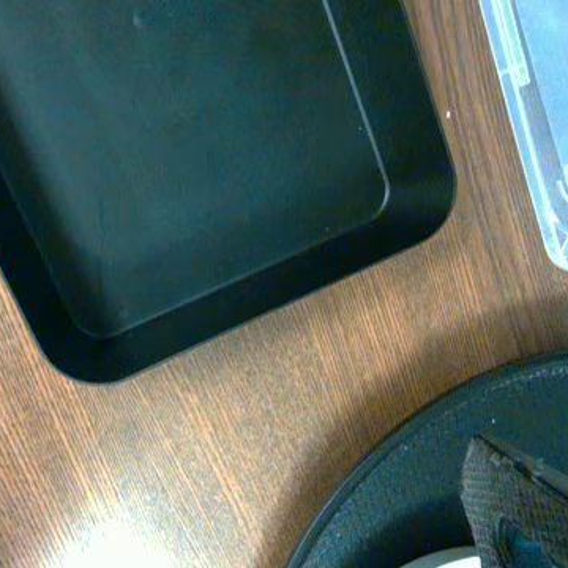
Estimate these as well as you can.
Forward gap along the gripper's axis between gripper tips and the black rectangular tray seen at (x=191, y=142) in metres?
0.171 meters
Check whether the end effector's approach axis comes within 0.015 meters of the black rectangular tray. Return a boolean.
false
